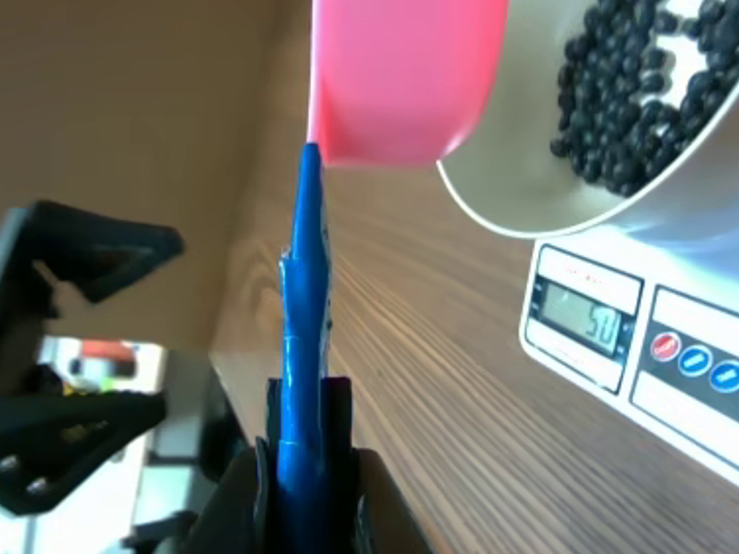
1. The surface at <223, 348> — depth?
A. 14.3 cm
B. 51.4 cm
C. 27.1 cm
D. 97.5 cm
D.
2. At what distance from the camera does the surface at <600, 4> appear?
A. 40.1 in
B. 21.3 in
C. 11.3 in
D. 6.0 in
C.
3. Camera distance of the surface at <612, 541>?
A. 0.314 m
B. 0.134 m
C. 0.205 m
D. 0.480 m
A.
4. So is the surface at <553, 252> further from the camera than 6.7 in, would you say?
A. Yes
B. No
A.
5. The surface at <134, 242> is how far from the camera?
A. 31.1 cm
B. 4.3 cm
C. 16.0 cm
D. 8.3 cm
A.
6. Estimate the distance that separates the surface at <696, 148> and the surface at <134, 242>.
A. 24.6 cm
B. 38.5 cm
A.
